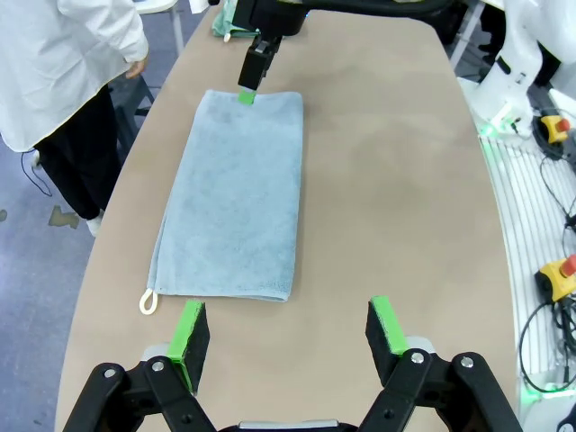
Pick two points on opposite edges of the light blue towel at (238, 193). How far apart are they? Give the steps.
Actual span ~ 17.5 cm
Edge pixels: (172, 189), (298, 198)
Span in the image = sqrt((298 - 172)**2 + (198 - 189)**2) = 126 px
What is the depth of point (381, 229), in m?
0.429
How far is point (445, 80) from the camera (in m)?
0.608
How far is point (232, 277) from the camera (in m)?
0.384
